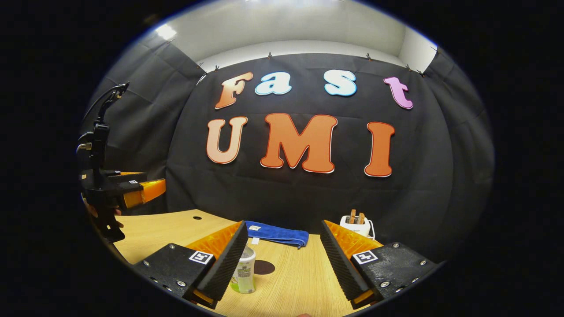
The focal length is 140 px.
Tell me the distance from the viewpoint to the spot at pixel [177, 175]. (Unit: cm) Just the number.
73
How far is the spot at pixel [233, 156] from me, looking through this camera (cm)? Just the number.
66
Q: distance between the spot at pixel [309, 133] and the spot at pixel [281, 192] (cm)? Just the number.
30
